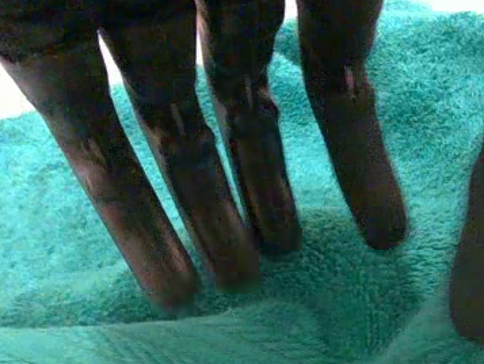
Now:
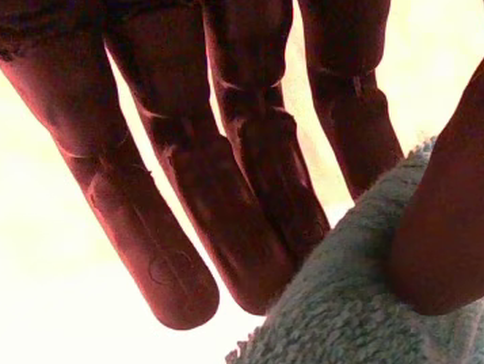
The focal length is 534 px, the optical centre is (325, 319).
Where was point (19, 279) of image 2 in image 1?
out of view
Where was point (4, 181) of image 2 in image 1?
out of view
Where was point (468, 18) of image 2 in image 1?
out of view
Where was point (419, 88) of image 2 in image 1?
out of view
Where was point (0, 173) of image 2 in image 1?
out of view
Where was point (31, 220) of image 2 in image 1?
out of view
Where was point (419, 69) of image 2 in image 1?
out of view
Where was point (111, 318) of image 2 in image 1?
out of view
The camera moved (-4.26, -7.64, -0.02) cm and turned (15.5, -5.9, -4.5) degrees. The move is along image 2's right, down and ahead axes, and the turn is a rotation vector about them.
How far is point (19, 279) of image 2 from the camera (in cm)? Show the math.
In image 1: out of view, so can't triangulate
Estimated depth: about 71.6 cm
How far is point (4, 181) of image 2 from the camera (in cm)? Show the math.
In image 1: out of view, so can't triangulate
Estimated depth: about 66.7 cm
